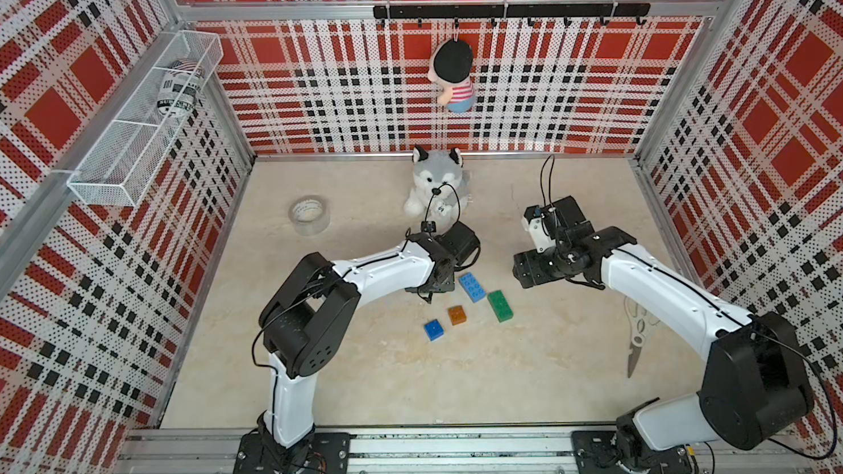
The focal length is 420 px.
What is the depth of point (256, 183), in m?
1.191
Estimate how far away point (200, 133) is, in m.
1.036
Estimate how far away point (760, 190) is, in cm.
84.0
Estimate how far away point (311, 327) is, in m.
0.498
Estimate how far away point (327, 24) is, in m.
0.963
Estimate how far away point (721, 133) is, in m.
0.951
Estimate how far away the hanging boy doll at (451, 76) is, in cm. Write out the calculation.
Actual size ~ 16.9 cm
Opposite edges: (451, 39), (451, 112)
Apparent size = 112 - 39 = 73 px
Depth = focal length * actual size / apparent size = 420 * 16.9 / 73 = 97.2 cm
